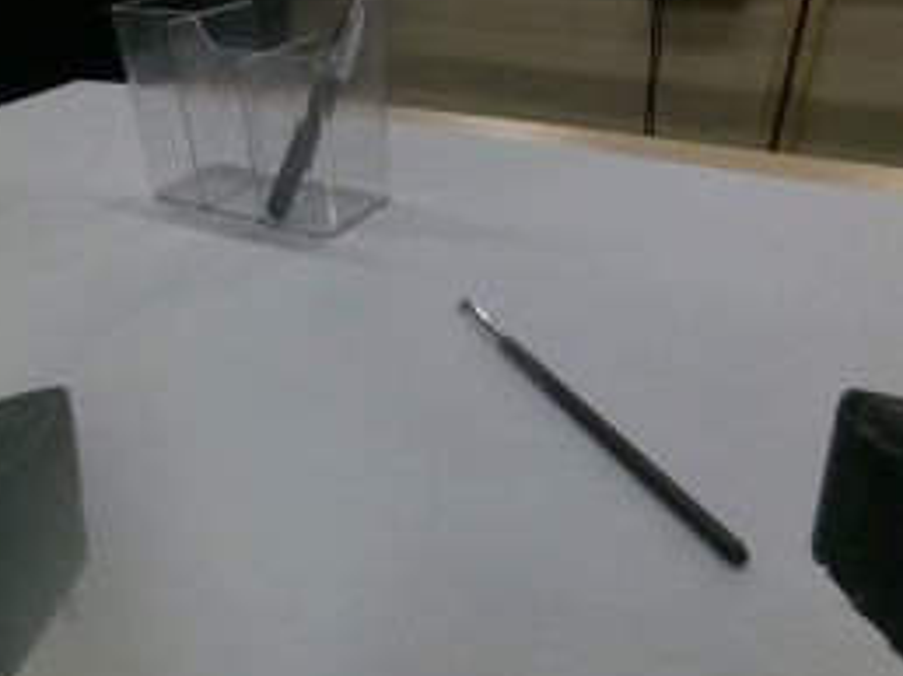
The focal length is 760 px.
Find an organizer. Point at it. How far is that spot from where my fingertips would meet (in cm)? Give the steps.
Where the fingertips would meet: pixel (437, 407), depth ≈ 11.2 cm
Organizer: pixel (232, 54), depth ≈ 33.8 cm
Ahead = object depth - fingertip depth = 33.8 - 11.2 = 22.6 cm
Right of the fingertips ≈ -7.3 cm
Down from the fingertips ≈ -14.4 cm
Total distance = sqrt(ahead^2 + right^2 + down^2) = sqrt(22.6^2 + (-7.3)^2 + (-14.4)^2) = 27.8 cm
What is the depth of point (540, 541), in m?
0.202
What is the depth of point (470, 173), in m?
0.428
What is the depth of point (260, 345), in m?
0.292
